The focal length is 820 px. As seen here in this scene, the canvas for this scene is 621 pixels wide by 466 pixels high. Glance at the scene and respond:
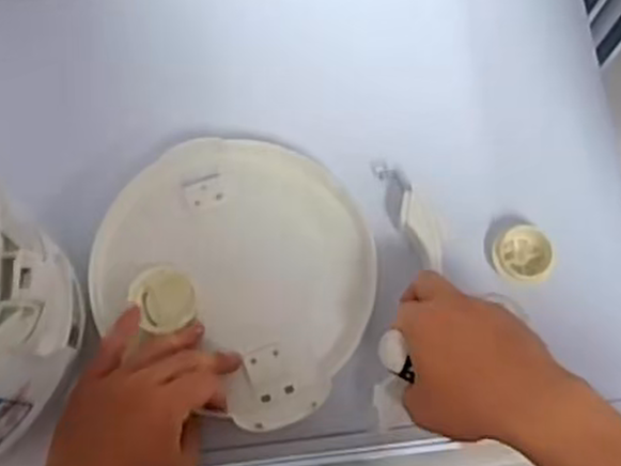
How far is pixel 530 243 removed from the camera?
0.642 metres

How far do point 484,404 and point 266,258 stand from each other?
22.4 centimetres

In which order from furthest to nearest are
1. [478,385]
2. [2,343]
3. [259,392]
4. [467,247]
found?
1. [467,247]
2. [259,392]
3. [478,385]
4. [2,343]

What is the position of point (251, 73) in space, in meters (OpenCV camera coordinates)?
(-0.049, -0.133, 0.684)

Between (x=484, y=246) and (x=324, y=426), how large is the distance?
190 millimetres

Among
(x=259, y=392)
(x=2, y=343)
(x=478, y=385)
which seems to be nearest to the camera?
(x=2, y=343)

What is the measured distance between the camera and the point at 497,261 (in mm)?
619

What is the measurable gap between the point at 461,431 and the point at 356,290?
0.165 meters

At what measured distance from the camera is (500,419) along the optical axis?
1.517 ft

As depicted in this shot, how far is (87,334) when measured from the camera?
1.903 feet

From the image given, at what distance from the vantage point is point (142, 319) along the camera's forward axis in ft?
1.991

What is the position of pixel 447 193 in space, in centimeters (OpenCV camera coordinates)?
(11.0, -3.1, 66.0)

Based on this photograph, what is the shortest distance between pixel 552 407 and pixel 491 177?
0.252 metres

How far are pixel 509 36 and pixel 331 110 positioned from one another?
0.156 m

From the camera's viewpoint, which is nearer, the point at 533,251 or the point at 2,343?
the point at 2,343

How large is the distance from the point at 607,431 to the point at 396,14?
1.236ft

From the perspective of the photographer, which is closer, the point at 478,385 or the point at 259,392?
the point at 478,385

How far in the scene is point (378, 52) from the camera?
0.669 m

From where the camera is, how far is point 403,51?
66.7cm

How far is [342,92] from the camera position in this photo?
26.51 inches

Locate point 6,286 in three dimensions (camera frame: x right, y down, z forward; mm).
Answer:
(-158, 28, 428)

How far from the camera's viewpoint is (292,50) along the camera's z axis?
0.677m

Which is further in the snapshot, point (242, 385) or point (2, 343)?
point (242, 385)
